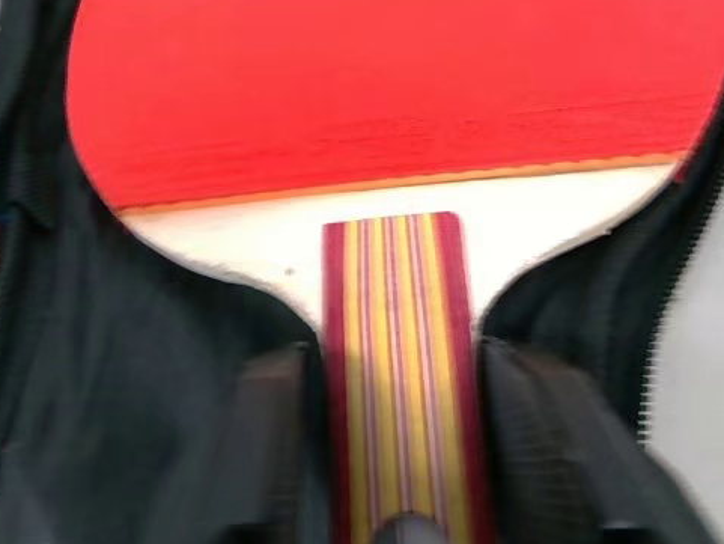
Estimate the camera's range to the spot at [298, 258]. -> 11 cm.
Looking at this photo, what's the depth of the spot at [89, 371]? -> 13 cm.
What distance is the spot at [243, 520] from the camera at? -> 6 cm.
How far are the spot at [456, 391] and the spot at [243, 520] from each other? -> 4 cm.
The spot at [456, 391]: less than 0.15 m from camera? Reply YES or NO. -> YES.
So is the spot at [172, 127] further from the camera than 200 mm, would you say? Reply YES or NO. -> NO.
